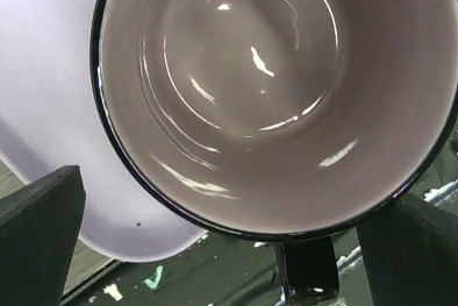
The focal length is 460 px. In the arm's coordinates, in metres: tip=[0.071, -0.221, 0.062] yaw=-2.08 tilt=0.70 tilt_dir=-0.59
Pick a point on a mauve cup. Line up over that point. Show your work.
Mauve cup: pixel (281, 44)
Going straight down, the gripper lands at: (216, 179)
Error right in the picture ~ 0.019 m
Error up in the picture ~ 0.044 m
Picture right, in the arm's axes = (cos(yaw), sin(yaw)) = (cos(-2.08), sin(-2.08)) = (-0.487, -0.873)
Picture up, in the arm's axes = (-sin(yaw), cos(yaw)) = (0.873, -0.487)
Move = error right * picture right + error up * picture up = 0.019 * (-0.487, -0.873) + 0.044 * (0.873, -0.487) = (0.029, -0.038) m
Goal = tip + move = (0.071, -0.221) + (0.029, -0.038) = (0.100, -0.259) m
Distance to move = sqrt(0.029**2 + (-0.038)**2) = 0.048 m
Lined up already (within 0.02 m)? 0.048 >= 0.02, so no
